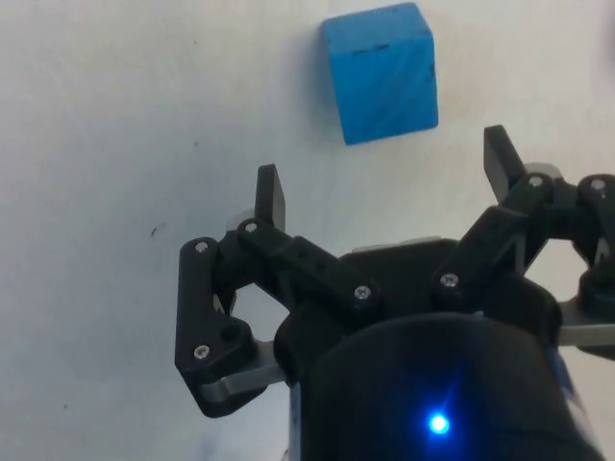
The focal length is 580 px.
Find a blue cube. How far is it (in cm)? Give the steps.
Pixel: (381, 72)
Edge pixels: (333, 83), (434, 62)
Size in the image = sqrt((434 - 333)^2 + (83 - 62)^2) = 103 px
Actual size: about 4.9 cm
Distance = focal length * actual size / size in the image = 580 * 4.9 / 103 = 27.6 cm
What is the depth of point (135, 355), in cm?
47.0
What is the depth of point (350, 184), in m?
0.376
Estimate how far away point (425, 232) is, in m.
0.401
